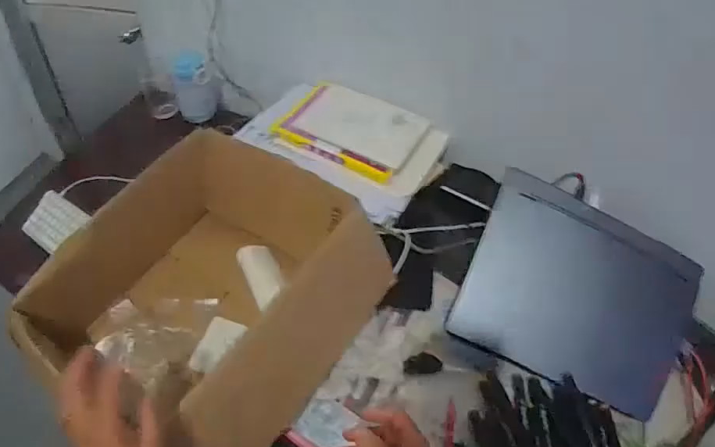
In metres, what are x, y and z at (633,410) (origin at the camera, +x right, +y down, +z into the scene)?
(0.418, 0.252, 0.593)

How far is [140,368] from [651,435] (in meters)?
0.759

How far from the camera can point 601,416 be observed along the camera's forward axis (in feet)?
1.925

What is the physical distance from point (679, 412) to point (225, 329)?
2.423 feet

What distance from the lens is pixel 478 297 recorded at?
0.657 meters

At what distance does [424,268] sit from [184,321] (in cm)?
37.9

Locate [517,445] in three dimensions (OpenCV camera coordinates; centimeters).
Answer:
(22.0, 28.5, 57.0)

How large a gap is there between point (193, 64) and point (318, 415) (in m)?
0.731

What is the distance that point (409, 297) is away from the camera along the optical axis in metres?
0.719

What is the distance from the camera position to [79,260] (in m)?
0.566

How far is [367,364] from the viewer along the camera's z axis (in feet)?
2.070

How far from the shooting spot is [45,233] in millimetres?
820

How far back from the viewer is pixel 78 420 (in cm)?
32.7

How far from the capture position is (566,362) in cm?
62.5

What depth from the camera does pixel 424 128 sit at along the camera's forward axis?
0.838 meters

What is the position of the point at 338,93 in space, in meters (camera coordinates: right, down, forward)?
(-0.033, -0.247, 0.891)
